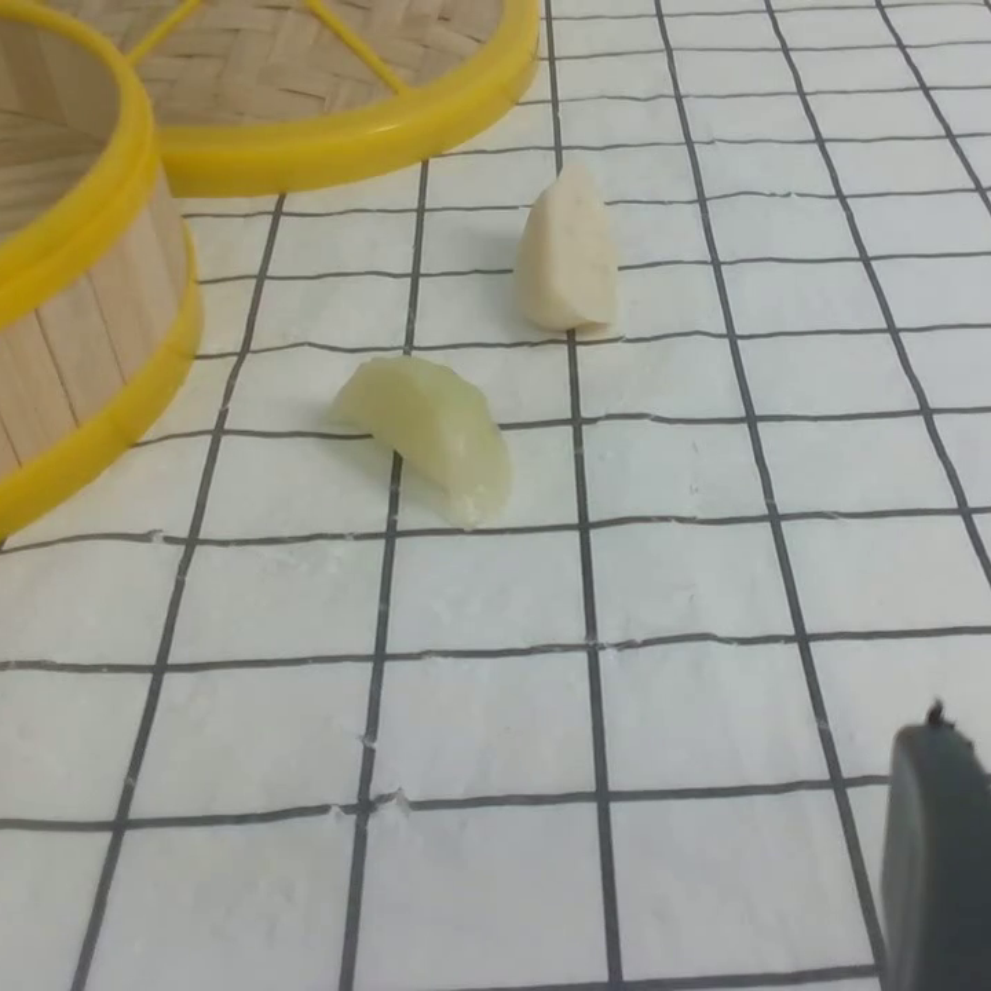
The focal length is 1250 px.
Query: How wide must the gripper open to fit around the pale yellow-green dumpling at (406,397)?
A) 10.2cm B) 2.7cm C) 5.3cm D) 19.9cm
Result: B
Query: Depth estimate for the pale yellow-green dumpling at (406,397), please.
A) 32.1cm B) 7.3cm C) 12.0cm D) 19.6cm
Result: A
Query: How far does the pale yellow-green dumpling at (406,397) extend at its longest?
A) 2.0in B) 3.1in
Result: A
